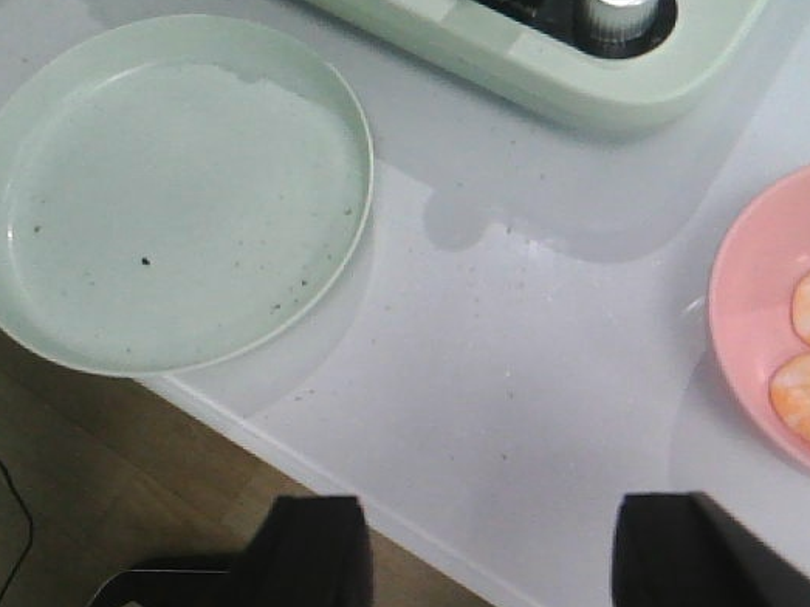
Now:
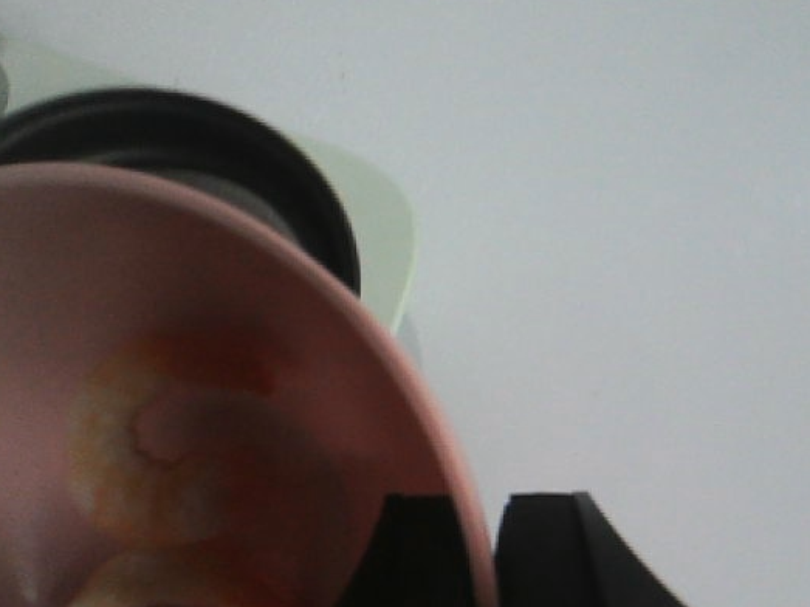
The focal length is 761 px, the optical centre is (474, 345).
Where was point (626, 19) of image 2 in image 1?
out of view
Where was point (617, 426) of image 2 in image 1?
out of view
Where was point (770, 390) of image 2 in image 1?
out of view
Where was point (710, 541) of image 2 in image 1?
out of view
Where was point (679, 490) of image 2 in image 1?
out of view
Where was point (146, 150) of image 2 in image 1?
out of view
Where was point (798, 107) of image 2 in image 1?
out of view
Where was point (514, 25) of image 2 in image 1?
out of view
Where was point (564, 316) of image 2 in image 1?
out of view
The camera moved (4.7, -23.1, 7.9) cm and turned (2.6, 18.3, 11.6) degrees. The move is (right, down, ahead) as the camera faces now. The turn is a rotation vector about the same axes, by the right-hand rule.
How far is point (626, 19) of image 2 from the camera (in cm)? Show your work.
Match in image 1: out of view, so can't triangulate
Estimated depth ≈ 48.5 cm
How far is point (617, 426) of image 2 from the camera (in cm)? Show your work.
Match in image 1: out of view, so can't triangulate
Estimated depth ≈ 37.7 cm
